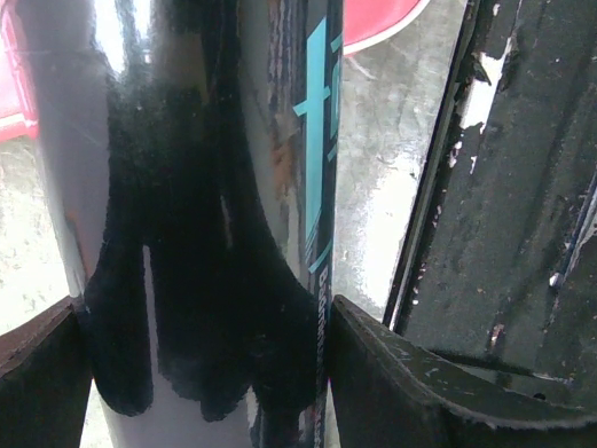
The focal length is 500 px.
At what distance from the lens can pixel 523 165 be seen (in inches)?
8.86

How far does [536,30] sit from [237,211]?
177 mm

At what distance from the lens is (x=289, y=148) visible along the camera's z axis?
95mm

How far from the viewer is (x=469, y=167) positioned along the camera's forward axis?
8.83 inches

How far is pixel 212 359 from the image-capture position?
10.6 centimetres

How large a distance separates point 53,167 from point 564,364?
0.785ft

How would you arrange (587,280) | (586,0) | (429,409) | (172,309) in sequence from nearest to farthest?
(429,409)
(172,309)
(586,0)
(587,280)

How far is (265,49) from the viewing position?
8.5cm

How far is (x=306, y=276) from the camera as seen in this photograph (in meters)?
0.111

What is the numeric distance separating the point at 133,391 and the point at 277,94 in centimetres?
7.5

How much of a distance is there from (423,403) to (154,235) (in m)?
0.055

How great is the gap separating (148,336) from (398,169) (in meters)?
0.149

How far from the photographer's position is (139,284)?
0.098 meters

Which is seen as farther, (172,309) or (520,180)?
(520,180)

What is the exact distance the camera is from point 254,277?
0.332 feet

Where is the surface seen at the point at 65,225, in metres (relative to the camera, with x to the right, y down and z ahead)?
(-0.049, 0.000, 0.098)

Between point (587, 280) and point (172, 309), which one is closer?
point (172, 309)

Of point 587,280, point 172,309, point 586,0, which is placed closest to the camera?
point 172,309

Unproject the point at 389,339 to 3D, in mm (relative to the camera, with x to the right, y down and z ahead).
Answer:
(19, 25, 108)

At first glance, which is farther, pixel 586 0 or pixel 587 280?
pixel 587 280

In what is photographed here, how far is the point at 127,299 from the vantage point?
0.328ft

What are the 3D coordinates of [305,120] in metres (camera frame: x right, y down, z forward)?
(0.001, -0.019, 0.095)

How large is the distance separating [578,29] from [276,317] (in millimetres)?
185
